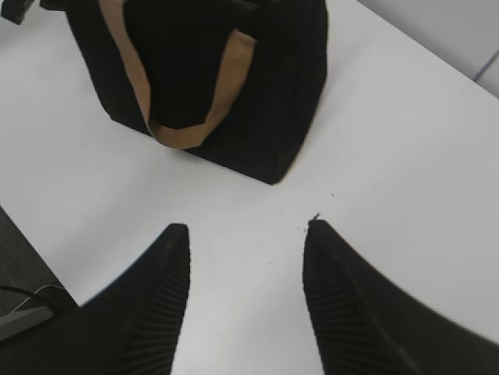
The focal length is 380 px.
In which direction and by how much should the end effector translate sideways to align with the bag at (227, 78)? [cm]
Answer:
Left by 1.4 cm
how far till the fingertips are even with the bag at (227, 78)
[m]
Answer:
Approximately 0.278 m
